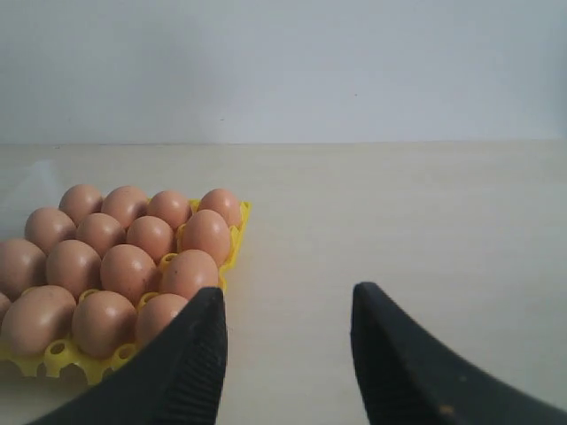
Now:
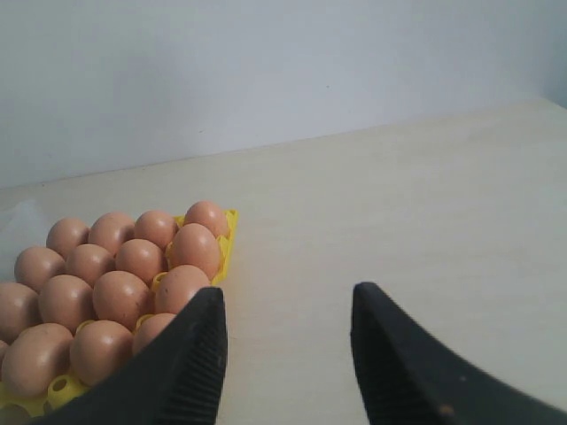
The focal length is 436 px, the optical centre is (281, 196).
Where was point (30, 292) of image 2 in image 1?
[38, 252]
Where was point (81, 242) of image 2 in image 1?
[94, 210]
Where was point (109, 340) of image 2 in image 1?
[113, 312]
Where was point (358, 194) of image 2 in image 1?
[372, 205]
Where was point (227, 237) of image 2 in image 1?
[238, 228]
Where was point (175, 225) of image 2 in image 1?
[190, 208]
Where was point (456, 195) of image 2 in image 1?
[471, 221]
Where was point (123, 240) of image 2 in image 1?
[137, 215]
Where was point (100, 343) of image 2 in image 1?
[104, 313]
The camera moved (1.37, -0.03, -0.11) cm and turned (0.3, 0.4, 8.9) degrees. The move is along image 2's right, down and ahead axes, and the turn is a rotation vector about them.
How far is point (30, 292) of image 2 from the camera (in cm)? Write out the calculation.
Match in image 1: (38, 252)
Lens distortion: small
Corrected for the turn = (38, 252) rotated by (-0.3, -0.4, -8.9) degrees = (46, 292)
Shift in x = 46 - 30 = 16 px
Pixels from centre = 46 - 281 = -235 px
Depth = (focal length * move right - pixels from centre * move ahead) / shift = (436 * 1.37 - (-235) * (-0.11)) / 16 = (597.32 - 25.85) / 16 = 571.47 / 16 = 35.7 cm
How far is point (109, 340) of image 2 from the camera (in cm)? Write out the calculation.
Match in image 1: (113, 312)
Lens distortion: small
Corrected for the turn = (113, 312) rotated by (-0.3, -0.4, -8.9) degrees = (129, 340)
Shift in x = 129 - 109 = 20 px
Pixels from centre = 129 - 281 = -152 px
Depth = (focal length * move right - pixels from centre * move ahead) / shift = (436 * 1.37 - (-152) * (-0.11)) / 20 = (597.32 - 16.72) / 20 = 580.6 / 20 = 29.0 cm
